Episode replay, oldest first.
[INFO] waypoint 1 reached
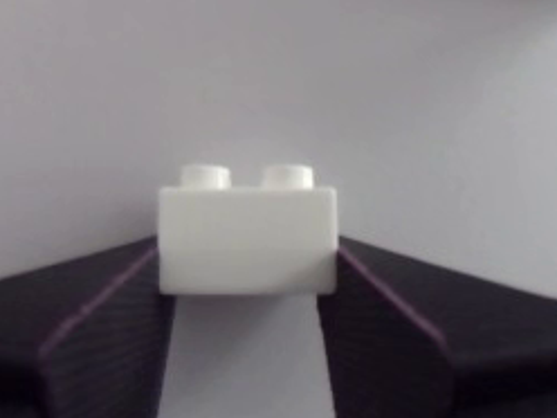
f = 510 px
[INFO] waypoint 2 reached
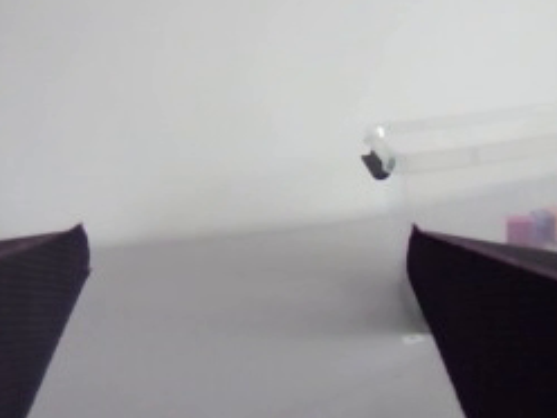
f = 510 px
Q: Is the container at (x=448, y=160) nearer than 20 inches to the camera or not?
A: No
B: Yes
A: B: Yes
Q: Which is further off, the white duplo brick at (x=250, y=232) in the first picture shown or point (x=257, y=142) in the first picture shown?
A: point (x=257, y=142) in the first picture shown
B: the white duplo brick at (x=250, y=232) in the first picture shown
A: A: point (x=257, y=142) in the first picture shown
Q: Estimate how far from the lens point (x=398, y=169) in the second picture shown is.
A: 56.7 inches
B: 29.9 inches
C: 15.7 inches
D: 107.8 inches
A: C: 15.7 inches
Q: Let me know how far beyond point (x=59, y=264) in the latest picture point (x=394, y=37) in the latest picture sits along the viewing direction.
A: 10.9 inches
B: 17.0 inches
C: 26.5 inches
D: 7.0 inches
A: C: 26.5 inches
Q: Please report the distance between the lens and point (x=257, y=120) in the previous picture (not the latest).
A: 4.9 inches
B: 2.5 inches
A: A: 4.9 inches
